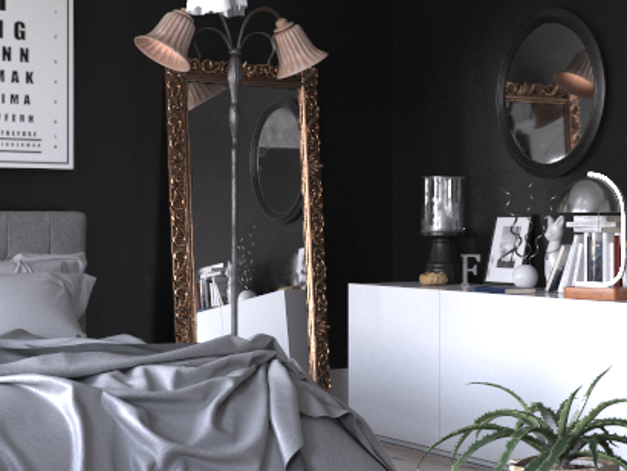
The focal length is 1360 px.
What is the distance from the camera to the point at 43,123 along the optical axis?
7523mm

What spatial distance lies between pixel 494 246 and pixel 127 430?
130 inches

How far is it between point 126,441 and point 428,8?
14.0ft

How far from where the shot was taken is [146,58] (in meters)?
7.86

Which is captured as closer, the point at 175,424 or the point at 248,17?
the point at 175,424

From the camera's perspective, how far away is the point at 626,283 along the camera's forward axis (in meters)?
6.30

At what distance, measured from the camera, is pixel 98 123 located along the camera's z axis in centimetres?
773

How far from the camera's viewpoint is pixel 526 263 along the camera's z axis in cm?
702

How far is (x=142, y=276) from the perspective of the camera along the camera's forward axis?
7.86 metres

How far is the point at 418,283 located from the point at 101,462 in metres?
3.41

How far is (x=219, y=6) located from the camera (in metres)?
3.96

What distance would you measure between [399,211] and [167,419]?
12.7 feet

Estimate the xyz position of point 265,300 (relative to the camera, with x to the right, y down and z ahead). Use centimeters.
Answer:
(-28, 38, 809)

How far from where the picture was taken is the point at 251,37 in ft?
26.9

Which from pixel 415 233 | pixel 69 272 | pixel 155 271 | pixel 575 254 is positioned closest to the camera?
pixel 575 254

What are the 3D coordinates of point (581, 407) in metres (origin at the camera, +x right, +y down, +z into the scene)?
(0.54, 0.35, 2.71)

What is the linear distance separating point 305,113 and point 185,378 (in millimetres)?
3374

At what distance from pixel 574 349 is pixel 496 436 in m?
3.68

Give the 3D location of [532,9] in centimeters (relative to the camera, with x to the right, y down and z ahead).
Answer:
(122, -126, 745)

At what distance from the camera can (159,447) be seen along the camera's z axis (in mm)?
4825

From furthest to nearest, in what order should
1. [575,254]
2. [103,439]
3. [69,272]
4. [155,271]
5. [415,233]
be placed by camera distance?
1. [415,233]
2. [155,271]
3. [69,272]
4. [575,254]
5. [103,439]

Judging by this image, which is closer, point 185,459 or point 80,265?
point 185,459

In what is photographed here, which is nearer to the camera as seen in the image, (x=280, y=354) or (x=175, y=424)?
(x=175, y=424)
